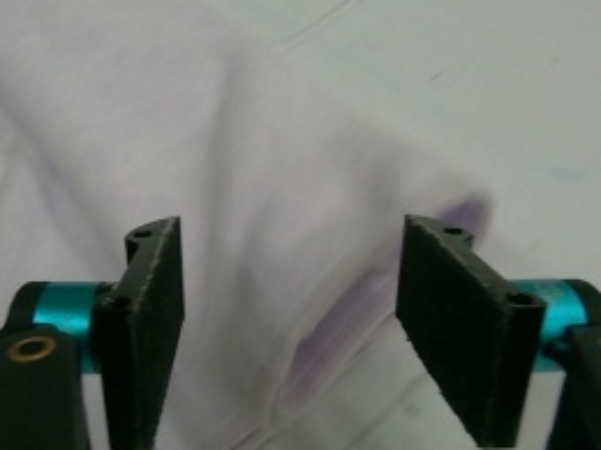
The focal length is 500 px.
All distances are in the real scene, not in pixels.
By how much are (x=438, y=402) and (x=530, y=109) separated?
0.357 feet

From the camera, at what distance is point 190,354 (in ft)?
0.496

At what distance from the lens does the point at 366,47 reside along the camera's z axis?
8.36 inches

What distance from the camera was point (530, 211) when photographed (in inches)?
6.58

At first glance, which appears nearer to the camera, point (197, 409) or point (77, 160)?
point (197, 409)

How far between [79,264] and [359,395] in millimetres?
106

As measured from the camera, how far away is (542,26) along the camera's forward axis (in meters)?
0.207

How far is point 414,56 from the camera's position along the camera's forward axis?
207 mm

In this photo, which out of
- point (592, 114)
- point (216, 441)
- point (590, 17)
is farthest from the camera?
point (590, 17)

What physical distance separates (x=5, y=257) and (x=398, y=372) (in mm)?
144

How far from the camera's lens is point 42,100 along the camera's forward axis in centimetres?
20.5

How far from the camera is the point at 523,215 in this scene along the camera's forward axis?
0.167 meters

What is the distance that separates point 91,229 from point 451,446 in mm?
138

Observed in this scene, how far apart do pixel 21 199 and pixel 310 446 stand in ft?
0.473

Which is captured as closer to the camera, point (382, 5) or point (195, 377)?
point (195, 377)

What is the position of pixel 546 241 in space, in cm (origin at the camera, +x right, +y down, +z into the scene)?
(7.4, 0.5, 16.2)

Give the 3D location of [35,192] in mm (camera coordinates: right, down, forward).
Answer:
(-106, -13, 190)

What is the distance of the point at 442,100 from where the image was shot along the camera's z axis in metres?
0.193

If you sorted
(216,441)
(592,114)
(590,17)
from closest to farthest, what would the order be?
(216,441) → (592,114) → (590,17)

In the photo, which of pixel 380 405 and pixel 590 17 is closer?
pixel 380 405

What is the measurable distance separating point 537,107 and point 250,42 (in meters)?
0.112

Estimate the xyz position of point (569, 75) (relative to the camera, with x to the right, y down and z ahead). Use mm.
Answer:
(95, -54, 193)

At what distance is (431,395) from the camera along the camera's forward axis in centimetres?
14.1
